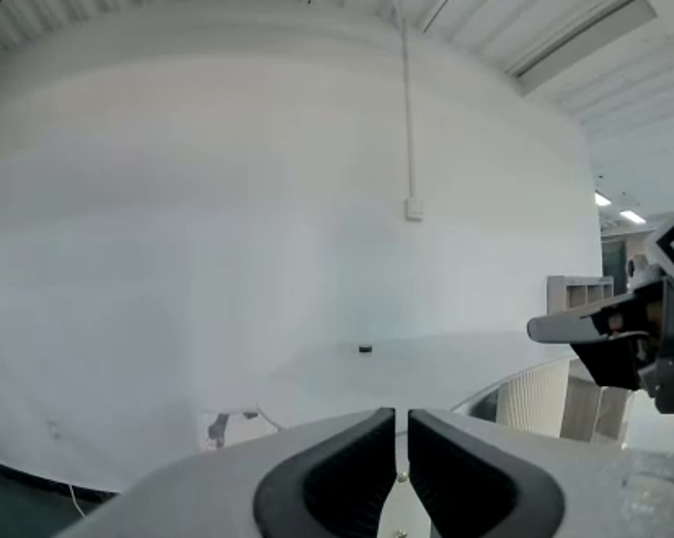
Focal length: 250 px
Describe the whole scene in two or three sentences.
A gripper with black fingers points toward a white table with a small black object on it, in front of a large, plain white wall. A thin conduit runs down the wall to a small box. On the right are part of a robotic arm, some shelving and ceiling lights in the background.

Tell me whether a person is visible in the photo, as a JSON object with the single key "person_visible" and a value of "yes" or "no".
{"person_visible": "no"}

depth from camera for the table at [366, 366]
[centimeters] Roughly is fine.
70 centimetres

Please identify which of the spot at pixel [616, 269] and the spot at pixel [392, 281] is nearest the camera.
the spot at pixel [392, 281]

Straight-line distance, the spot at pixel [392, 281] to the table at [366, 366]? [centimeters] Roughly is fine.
43 centimetres

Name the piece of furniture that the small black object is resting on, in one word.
Table

